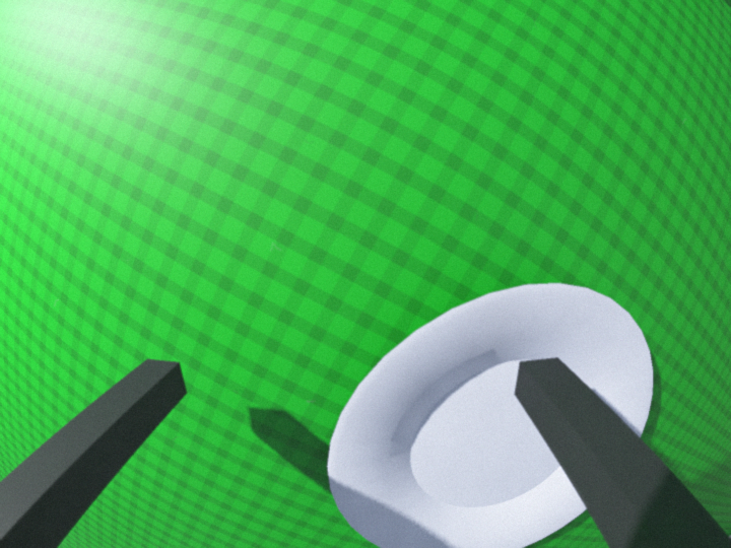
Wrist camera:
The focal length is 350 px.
Query: Side of the plate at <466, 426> with respect to the end effector: left or right?
Result: right
Query: gripper-frame offset to the spot at <714, 216> in centimeters?
Result: right: 18.1cm, up: 5.7cm, forward: 3.0cm
Query: Where is the spot at <169, 151> left-right relative to the gripper fingers, and how far in centimeters?
Result: left: 6.4cm
Query: Is the spot at <139, 45> less than 26cm from where the fingers end?
Result: yes
Query: How much distance separates the camera from the plate in centimeters?
Result: 12.0cm
Query: Along the tool's pointing axis, how far past the tip is the spot at <169, 151> in centimeters?
Result: 2.2cm
